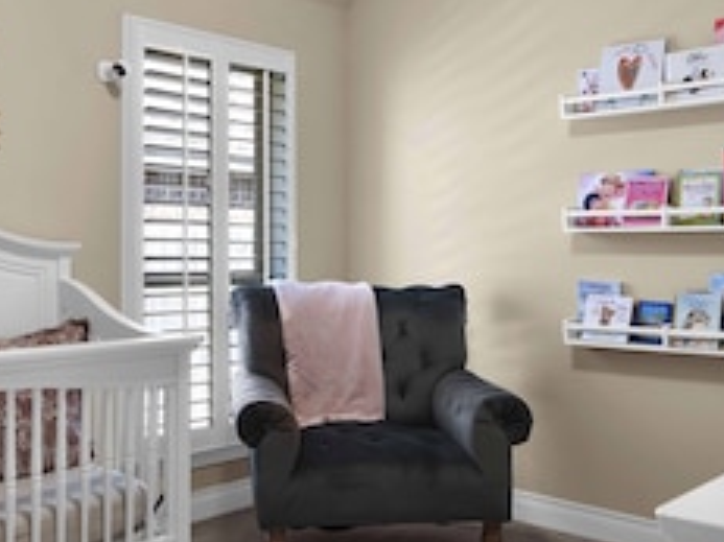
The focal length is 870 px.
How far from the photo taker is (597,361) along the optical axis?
3.36 m

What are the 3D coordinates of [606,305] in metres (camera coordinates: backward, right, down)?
(-3.28, 0.87, 0.13)

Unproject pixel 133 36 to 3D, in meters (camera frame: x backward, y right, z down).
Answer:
(-3.29, -0.90, -0.90)

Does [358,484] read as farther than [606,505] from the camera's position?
No

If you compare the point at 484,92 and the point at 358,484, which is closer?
the point at 358,484

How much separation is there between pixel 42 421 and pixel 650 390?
83.4 inches

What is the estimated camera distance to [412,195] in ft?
12.9

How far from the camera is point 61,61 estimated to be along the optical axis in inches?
122

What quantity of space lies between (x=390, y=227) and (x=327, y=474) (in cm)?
153

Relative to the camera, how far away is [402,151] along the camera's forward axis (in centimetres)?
398

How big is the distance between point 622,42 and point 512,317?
1.12 meters

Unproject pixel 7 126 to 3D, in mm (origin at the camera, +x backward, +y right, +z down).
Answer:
(-2939, -1250, -502)

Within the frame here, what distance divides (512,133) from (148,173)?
1.47 metres

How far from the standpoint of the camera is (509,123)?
3591 mm

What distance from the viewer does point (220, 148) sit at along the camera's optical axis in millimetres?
3621

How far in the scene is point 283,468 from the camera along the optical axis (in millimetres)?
2743

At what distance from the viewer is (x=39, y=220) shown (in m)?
3.03

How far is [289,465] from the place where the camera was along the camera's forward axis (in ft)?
9.04

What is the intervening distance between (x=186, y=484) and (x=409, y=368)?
1125mm

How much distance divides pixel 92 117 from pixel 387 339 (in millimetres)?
1414
